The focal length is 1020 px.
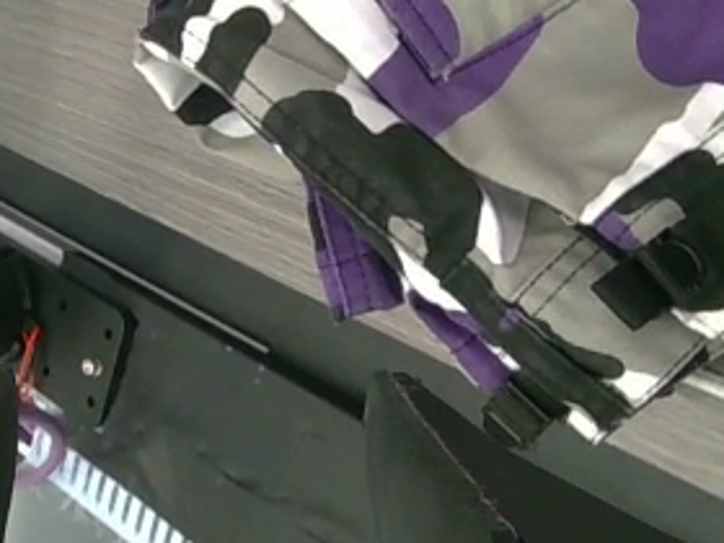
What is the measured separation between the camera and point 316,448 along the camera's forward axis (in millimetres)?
462

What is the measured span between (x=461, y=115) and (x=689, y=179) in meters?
0.064

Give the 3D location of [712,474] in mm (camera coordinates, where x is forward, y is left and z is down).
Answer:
(373, -120, 71)

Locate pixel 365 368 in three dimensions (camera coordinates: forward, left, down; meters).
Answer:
(0.462, -0.001, 0.044)

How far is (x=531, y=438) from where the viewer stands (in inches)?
11.72

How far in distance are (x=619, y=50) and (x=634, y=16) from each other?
12 mm

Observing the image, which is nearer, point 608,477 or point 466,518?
point 466,518

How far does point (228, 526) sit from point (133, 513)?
0.226 ft

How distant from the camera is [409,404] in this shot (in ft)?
0.427

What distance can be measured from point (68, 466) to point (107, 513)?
0.039 meters

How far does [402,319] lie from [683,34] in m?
0.185

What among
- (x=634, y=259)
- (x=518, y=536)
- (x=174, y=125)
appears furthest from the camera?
(x=174, y=125)

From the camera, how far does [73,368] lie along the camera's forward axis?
1.779 ft

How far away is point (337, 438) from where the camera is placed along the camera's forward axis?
1.498 ft

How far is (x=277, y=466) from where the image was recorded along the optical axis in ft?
1.551

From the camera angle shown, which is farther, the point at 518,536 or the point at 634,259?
the point at 634,259

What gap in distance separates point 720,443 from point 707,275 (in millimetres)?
138

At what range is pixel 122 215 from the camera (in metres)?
0.550

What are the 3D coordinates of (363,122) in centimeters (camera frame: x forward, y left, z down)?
(28.6, 0.0, -4.1)

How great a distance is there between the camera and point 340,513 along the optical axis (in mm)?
454

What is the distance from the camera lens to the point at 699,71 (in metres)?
0.282

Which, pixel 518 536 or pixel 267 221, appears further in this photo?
pixel 267 221

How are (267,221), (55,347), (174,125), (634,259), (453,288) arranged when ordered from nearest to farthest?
(634,259)
(453,288)
(267,221)
(174,125)
(55,347)
